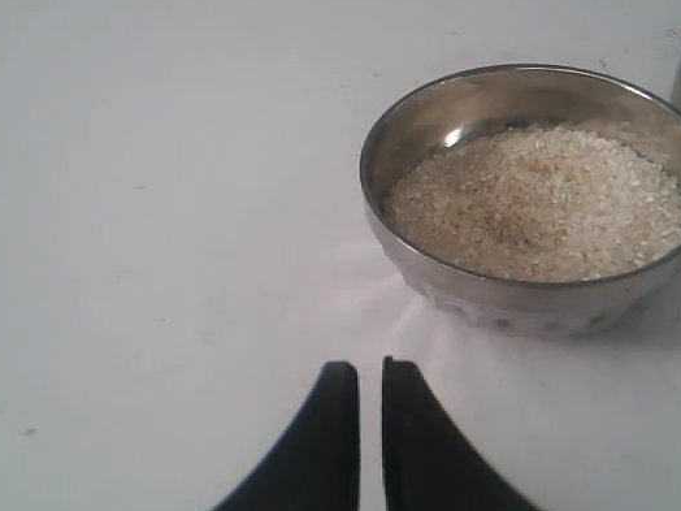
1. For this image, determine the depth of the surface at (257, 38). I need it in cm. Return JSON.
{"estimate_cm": 59.0}
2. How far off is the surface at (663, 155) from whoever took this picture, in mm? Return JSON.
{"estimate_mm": 364}
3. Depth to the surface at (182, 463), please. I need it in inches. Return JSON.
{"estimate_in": 12.6}
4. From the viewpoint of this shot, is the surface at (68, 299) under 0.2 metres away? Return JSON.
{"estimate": false}
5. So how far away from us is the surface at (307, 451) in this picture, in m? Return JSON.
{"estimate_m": 0.082}
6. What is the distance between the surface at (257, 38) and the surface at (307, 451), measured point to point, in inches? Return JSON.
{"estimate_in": 22.0}
